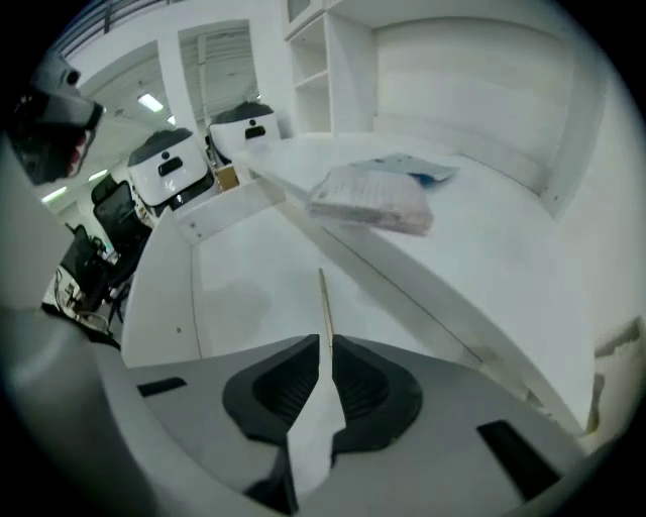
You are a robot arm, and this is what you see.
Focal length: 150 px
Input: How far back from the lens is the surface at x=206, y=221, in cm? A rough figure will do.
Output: 32 cm
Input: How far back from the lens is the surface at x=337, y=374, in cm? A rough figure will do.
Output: 9 cm
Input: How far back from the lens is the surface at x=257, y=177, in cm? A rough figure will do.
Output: 35 cm
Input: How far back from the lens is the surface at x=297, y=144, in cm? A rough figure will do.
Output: 39 cm
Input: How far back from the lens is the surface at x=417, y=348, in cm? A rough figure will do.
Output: 15 cm
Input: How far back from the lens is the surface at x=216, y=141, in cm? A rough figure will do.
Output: 89 cm
